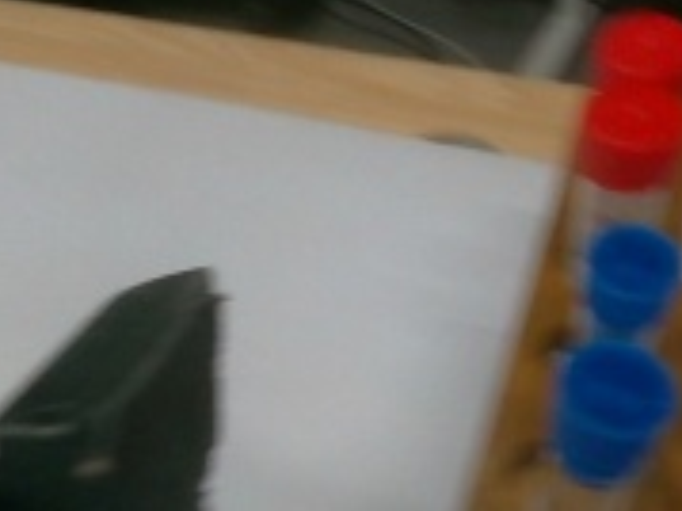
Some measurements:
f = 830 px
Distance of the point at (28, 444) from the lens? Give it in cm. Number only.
6.4
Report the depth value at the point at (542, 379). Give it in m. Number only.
0.164
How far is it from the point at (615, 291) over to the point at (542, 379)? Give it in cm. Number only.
3.7
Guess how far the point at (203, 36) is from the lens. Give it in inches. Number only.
20.1
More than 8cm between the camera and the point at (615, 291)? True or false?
true
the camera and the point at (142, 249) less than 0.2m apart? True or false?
false
